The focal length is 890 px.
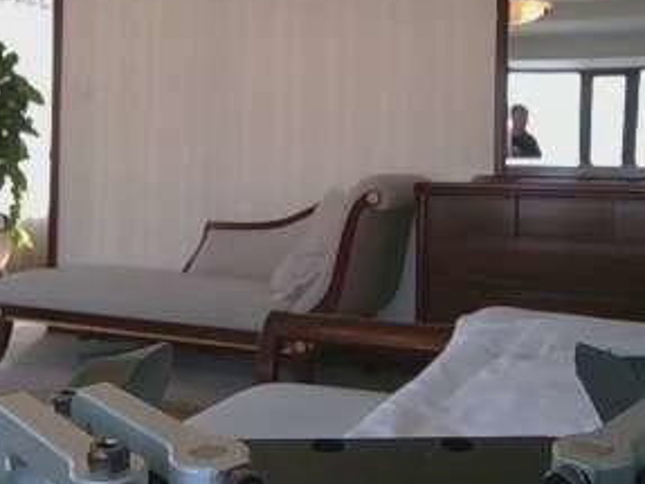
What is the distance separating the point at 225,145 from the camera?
14.120 feet

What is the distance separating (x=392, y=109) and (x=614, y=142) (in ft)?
3.21

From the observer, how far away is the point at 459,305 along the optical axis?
11.310 ft

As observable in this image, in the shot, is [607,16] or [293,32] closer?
[607,16]

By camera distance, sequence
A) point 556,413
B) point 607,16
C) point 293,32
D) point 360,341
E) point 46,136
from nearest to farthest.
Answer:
point 556,413
point 360,341
point 607,16
point 293,32
point 46,136

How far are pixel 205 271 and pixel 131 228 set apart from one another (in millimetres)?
539

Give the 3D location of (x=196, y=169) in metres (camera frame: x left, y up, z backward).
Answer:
(0.622, 0.360, -4.372)

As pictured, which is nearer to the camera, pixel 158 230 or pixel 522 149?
pixel 522 149

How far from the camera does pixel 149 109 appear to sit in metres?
4.45

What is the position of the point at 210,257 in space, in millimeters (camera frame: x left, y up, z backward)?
(535, -68, -4250)

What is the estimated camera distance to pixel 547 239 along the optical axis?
3309 mm

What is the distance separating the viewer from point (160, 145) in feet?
14.56

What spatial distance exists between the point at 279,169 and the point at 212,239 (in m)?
0.46

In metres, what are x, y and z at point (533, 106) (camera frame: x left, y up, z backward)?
(-0.894, 0.574, -3.713)

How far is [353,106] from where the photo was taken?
4048 millimetres

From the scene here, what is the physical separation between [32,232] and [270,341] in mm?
3592

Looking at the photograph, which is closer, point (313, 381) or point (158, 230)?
point (313, 381)

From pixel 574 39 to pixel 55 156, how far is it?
2714mm

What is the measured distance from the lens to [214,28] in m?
4.29

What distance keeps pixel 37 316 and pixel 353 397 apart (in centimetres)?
235.4

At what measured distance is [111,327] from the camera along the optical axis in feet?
12.34

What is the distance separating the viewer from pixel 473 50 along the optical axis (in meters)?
3.82

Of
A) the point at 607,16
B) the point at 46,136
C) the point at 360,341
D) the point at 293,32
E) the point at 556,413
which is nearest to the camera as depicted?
the point at 556,413
